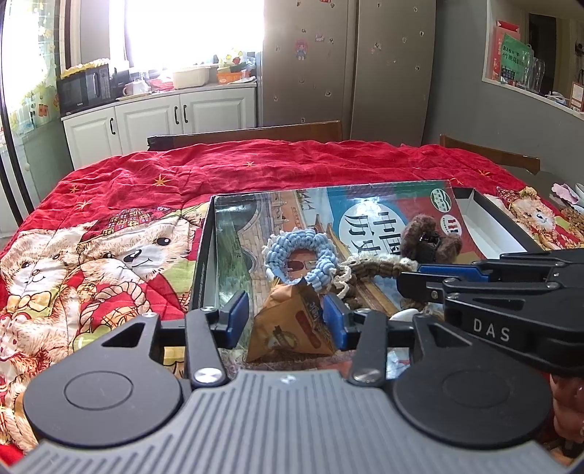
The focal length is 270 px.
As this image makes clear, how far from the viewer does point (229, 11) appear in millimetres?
1422

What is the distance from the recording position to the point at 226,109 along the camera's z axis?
1.453 meters

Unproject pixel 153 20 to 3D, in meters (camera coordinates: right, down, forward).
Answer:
(-0.999, -1.556, 1.356)

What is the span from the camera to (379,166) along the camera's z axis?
42.4 centimetres

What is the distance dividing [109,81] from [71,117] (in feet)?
1.222

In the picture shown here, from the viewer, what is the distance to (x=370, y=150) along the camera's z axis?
470 mm

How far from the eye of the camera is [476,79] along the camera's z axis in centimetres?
91.2

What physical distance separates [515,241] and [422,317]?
0.792 ft

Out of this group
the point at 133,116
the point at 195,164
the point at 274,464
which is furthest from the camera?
the point at 133,116

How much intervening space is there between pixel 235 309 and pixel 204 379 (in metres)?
0.056

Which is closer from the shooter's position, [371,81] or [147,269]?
[147,269]

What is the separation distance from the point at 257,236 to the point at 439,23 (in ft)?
5.367

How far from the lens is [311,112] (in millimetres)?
1212

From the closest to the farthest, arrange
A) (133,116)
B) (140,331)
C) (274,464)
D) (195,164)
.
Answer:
(274,464), (140,331), (195,164), (133,116)

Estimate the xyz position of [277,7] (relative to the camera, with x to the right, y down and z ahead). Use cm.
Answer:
(-5.0, -98.7, 88.9)

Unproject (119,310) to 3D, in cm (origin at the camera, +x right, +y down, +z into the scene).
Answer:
(-13.1, 6.1, 17.4)

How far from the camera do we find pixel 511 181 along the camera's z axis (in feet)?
1.338

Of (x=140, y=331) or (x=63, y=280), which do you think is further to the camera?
(x=63, y=280)

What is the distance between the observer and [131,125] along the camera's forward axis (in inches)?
54.40

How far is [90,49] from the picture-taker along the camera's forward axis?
49.73 inches

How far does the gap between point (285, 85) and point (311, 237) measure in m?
1.132

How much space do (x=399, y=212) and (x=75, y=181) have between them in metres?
0.493

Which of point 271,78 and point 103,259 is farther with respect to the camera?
point 271,78
